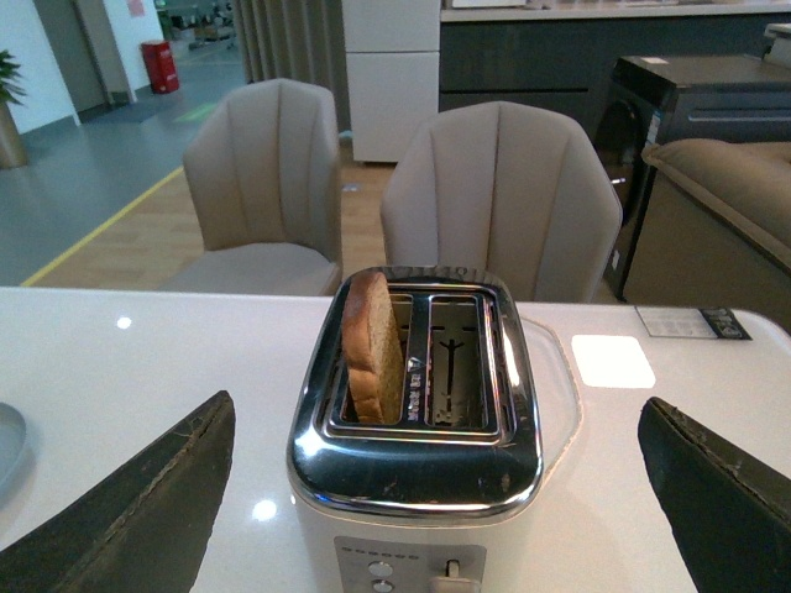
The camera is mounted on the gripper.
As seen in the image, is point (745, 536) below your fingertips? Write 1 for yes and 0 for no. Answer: 1
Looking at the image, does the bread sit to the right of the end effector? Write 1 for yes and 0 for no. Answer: 0
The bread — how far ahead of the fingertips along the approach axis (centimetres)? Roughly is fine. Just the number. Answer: 20
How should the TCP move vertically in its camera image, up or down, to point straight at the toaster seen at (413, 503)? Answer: down
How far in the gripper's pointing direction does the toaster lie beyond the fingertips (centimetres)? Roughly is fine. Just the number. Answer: 10
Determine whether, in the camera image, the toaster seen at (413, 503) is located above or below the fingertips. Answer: below
